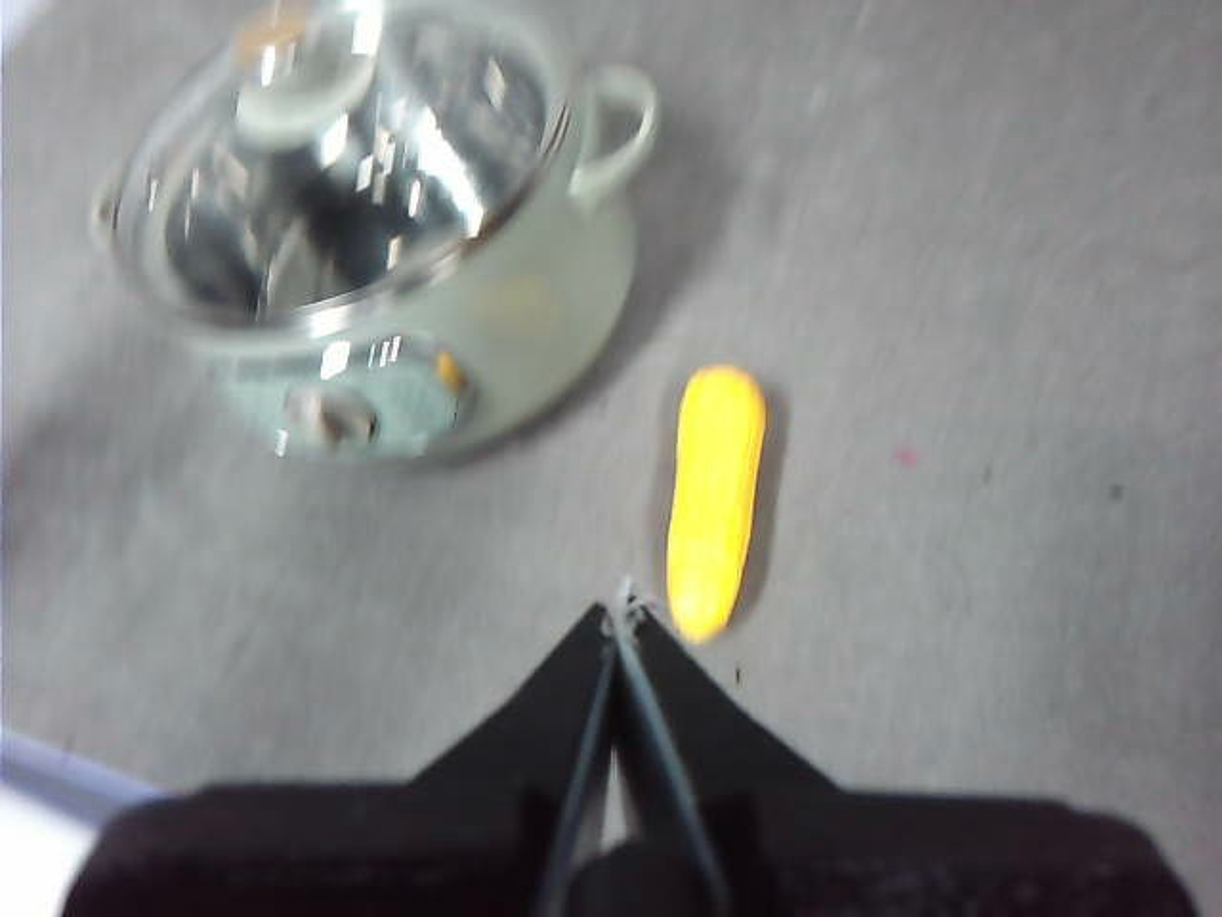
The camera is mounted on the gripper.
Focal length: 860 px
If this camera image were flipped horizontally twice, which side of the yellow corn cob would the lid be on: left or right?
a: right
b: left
b
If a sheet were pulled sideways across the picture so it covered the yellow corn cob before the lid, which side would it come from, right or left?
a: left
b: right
b
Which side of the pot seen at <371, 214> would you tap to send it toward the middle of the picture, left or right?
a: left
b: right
a
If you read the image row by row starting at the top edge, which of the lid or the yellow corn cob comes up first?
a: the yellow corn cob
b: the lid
b
